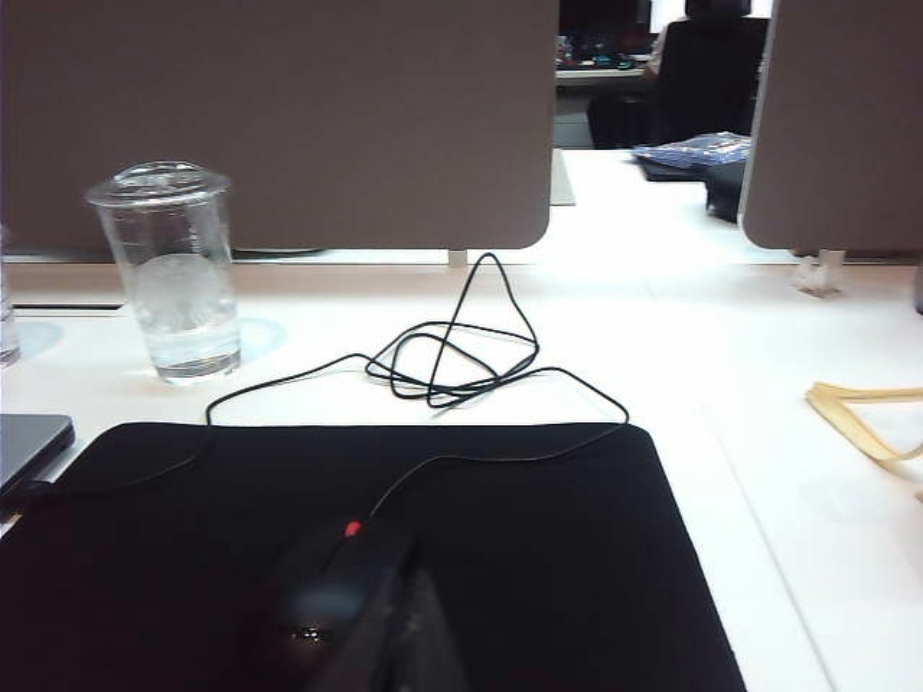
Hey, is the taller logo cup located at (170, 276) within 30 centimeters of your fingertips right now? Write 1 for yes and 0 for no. 0
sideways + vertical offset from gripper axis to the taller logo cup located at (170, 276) left: 20.6 centimeters, then down: 11.7 centimeters
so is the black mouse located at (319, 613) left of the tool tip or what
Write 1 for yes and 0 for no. 1
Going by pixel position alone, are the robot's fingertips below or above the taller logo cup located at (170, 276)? below
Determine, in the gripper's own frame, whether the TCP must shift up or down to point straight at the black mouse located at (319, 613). down
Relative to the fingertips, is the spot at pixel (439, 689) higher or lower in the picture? lower
